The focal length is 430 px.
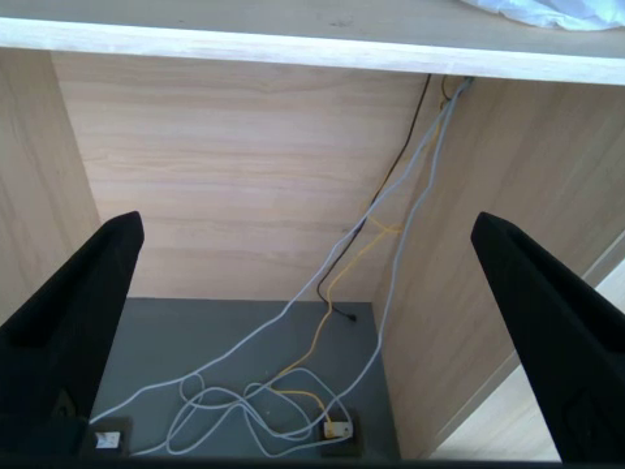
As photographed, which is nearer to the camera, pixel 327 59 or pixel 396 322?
pixel 327 59

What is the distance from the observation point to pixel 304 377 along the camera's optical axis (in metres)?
1.158

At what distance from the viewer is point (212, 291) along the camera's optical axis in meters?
1.256

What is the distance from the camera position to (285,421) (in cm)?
108.5

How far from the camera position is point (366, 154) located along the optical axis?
0.959 m

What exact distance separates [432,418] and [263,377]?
44.1 cm

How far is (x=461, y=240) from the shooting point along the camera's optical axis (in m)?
0.822

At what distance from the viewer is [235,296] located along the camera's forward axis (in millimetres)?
1278

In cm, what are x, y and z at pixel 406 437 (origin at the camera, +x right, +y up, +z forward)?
(22.4, -47.9, 104.3)

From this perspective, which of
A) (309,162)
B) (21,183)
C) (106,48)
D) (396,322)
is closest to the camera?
(106,48)

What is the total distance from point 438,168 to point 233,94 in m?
0.436

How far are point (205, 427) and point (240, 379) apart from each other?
0.145m

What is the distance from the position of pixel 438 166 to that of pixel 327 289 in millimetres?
520

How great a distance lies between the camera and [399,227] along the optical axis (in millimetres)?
1112

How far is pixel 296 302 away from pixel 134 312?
467 mm

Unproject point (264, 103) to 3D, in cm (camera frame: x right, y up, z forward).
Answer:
(-9.0, 25.3, 85.7)

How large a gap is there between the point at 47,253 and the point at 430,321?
0.764 metres

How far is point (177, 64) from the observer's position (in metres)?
0.791

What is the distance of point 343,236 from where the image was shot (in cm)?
113.1

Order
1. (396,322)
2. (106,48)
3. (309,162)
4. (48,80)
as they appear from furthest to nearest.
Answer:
1. (396,322)
2. (309,162)
3. (48,80)
4. (106,48)

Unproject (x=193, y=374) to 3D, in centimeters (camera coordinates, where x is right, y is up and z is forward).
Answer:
(-31.0, -37.0, 113.1)

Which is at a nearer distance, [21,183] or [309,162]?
[21,183]

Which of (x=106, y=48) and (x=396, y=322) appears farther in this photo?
(x=396, y=322)
